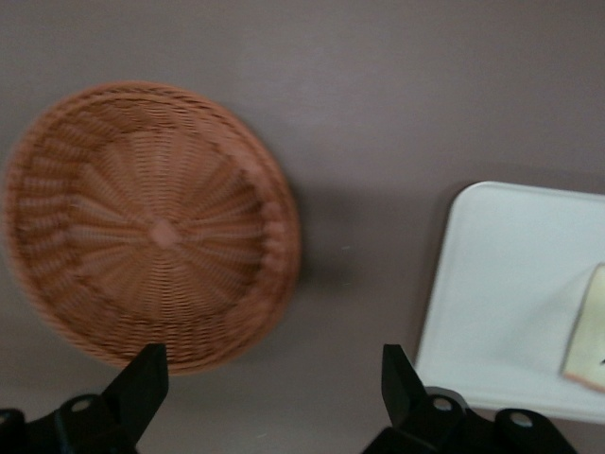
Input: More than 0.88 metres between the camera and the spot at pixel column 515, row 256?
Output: No.
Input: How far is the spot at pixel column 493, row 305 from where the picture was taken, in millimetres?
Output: Around 417 millimetres.
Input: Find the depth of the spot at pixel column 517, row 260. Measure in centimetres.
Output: Around 40.3 centimetres.
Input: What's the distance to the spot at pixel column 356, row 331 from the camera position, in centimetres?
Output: Around 43.2 centimetres.
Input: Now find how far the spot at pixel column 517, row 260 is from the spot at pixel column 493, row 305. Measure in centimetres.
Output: Around 5.8 centimetres.
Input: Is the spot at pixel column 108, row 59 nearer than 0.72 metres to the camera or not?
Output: Yes.
